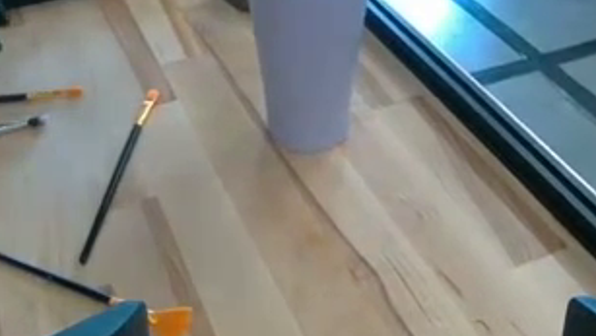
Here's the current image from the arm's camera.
Estimate depth: pixel (230,232).
A) 83.0 centimeters B) 40.0 centimeters
B)

whether pixel (103,292) is farther from the viewer than pixel (33,82)
A) Yes B) No
B)

Say which is more distant from the camera: pixel (406,323) or pixel (503,187).
A) pixel (406,323) B) pixel (503,187)
B)

What depth would a depth sensor at the camera report for pixel (558,26)?
A) 221.3 centimeters B) 66.2 centimeters C) 121.0 centimeters
A)

What's the distance from my viewpoint to pixel (395,263)?
A) 37.8 centimeters B) 68.1 centimeters
A)

Pixel (406,323) and pixel (230,232): distance?
A) 4.5 centimeters B) 7.5 centimeters C) 12.5 centimeters
C)

